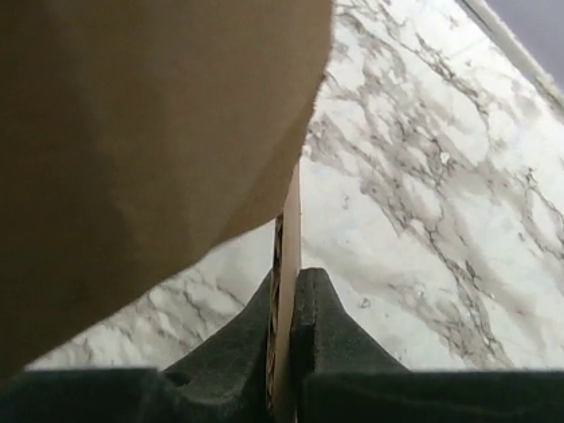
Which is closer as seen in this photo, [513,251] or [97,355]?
[97,355]

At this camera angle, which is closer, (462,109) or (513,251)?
(513,251)

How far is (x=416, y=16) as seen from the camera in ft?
1.649

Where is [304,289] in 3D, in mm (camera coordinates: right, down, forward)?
(5, 18, 123)

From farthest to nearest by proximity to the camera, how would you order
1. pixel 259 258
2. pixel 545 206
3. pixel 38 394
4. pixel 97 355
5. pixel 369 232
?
pixel 545 206
pixel 369 232
pixel 259 258
pixel 97 355
pixel 38 394

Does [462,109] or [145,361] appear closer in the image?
[145,361]

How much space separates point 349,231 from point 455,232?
3.48 inches

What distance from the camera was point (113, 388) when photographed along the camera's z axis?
3.4 cm

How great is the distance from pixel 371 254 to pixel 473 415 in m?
0.360

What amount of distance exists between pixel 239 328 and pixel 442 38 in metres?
0.470

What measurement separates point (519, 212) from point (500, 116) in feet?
0.321

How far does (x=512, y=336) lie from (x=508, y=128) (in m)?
0.192

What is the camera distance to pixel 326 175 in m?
0.407

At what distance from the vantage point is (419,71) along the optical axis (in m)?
0.473

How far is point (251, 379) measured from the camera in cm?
7.6

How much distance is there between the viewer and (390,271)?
384 millimetres

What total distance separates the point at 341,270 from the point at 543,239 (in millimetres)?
181

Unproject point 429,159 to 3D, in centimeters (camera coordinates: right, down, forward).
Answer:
(12.3, -4.4, 43.4)

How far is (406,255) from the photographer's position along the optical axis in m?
0.392

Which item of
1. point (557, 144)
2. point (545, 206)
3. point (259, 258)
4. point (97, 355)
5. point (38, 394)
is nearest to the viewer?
point (38, 394)

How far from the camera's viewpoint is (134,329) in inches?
13.15

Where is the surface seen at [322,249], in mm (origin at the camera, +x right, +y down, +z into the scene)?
(30, 27, 381)

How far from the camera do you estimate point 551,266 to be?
41.3 centimetres
